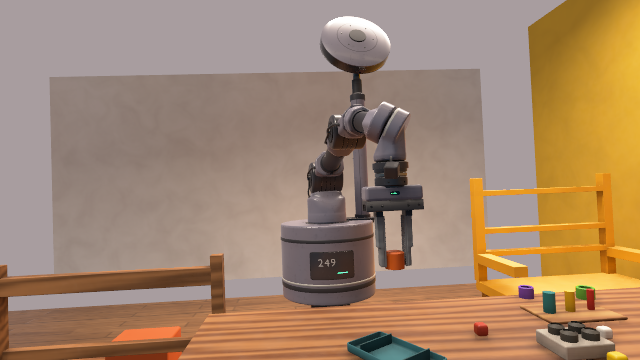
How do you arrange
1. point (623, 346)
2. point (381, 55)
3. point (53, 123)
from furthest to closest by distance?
point (53, 123), point (381, 55), point (623, 346)

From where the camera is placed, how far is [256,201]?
5.19 meters

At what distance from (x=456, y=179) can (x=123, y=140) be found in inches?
184.12

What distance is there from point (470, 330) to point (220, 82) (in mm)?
4965

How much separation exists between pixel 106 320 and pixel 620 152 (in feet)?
15.67

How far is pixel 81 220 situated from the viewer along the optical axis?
16.477ft

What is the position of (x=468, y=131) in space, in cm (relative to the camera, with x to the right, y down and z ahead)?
(215.0, -70.2, 541.8)

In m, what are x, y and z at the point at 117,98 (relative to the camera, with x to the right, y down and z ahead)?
(-2.759, -1.110, 5.097)

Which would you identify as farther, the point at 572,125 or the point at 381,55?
the point at 572,125

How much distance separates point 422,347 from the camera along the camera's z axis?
78.6 centimetres

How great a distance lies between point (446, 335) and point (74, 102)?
571.8 centimetres

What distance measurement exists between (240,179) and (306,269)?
4.09 metres

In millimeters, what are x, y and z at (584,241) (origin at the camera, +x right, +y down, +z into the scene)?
(2382, 554, 3369)

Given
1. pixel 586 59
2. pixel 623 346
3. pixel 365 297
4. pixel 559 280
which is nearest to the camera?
pixel 623 346

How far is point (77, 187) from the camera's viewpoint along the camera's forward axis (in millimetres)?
5030

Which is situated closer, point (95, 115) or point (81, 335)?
point (81, 335)

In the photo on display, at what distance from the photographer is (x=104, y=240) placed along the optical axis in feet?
16.52

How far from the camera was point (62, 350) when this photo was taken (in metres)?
1.24

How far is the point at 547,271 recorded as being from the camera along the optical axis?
3.88 meters

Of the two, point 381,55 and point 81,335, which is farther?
point 81,335

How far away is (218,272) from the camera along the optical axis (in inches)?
50.05

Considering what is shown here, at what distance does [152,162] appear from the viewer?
5105 millimetres

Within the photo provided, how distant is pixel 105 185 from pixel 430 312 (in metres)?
5.17
